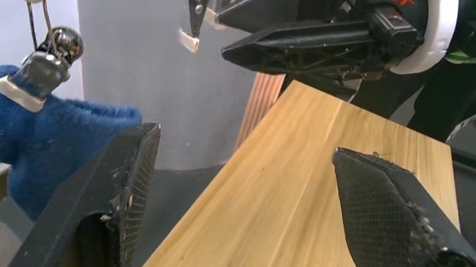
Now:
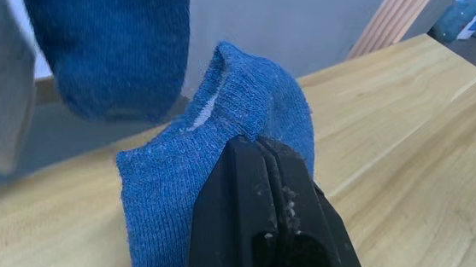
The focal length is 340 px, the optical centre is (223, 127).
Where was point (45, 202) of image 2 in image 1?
out of view
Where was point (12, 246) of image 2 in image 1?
out of view
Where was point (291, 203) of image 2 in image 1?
on the gripper
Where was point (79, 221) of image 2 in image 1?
out of view
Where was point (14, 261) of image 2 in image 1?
out of view
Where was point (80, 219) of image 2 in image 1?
out of view
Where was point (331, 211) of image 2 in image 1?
on the gripper
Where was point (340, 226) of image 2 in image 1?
on the gripper
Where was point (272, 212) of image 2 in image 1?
on the gripper
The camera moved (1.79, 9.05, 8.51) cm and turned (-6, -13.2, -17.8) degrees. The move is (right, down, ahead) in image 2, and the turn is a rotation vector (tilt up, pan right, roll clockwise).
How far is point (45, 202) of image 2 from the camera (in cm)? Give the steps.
In image 1: out of view, so can't triangulate
Depth by eye ≈ 18.9 cm
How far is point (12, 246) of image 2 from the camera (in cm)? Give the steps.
In image 1: out of view, so can't triangulate
Depth by eye ≈ 16.9 cm
